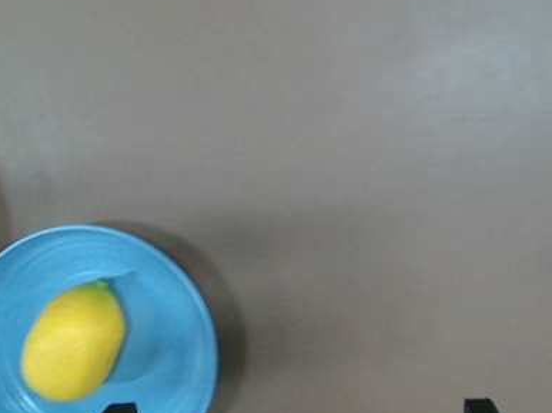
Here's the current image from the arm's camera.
Could you check if the lemon at x=72, y=346 is to the left or right of the blue plate at x=167, y=365 in this image?
Options: right | left
Answer: left
Is a gripper opening of 0.04 metres too small to fit around the lemon at x=72, y=346?
Options: No | Yes
Answer: Yes
